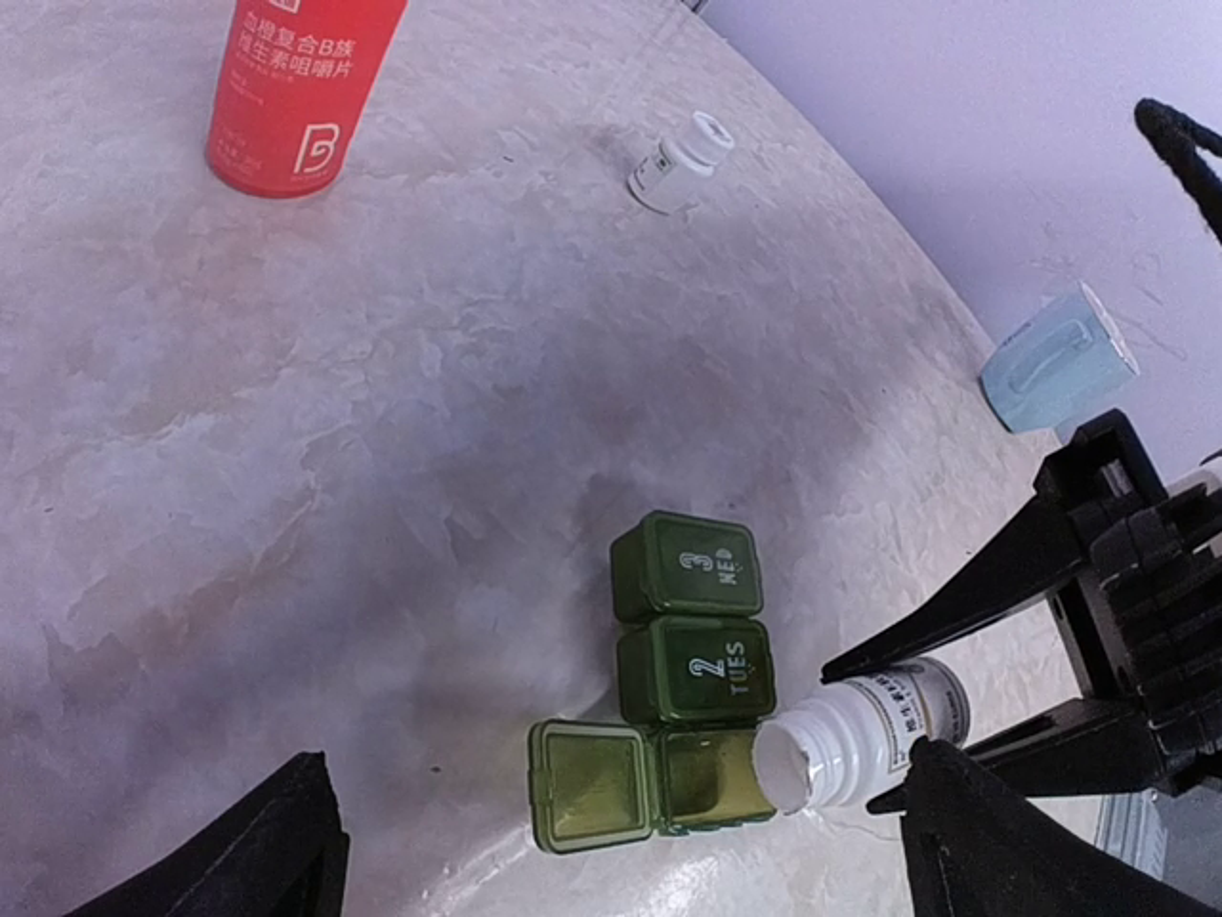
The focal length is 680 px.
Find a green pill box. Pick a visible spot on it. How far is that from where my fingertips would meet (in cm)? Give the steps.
Where the fingertips would meet: at (621, 793), depth ≈ 9.4 cm
Green pill box: at (680, 564), depth ≈ 18.2 cm
Ahead = object depth − fingertip depth = 18.2 − 9.4 = 8.8 cm
Right of the fingertips ≈ 1.7 cm
Down from the fingertips ≈ -2.2 cm
Straight-line distance = √(ahead² + right² + down²) = √(8.8² + 1.7² + (-2.2)²) = 9.2 cm
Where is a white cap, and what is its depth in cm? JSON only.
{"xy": [707, 142], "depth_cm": 28.8}
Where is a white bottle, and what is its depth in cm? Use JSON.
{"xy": [829, 753], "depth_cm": 14.2}
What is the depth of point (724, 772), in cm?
16.3
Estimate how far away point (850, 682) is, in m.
0.158
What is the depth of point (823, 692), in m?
0.157
